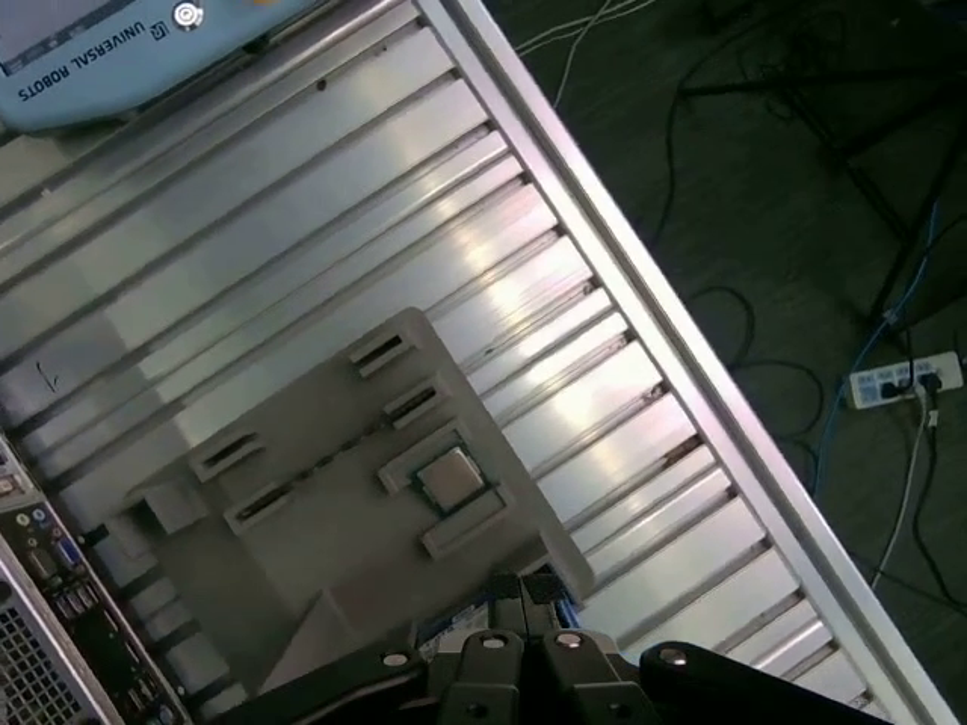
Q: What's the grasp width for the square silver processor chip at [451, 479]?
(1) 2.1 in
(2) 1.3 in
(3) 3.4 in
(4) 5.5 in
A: 2
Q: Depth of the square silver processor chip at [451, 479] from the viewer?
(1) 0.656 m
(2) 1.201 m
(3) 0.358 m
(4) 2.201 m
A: 3
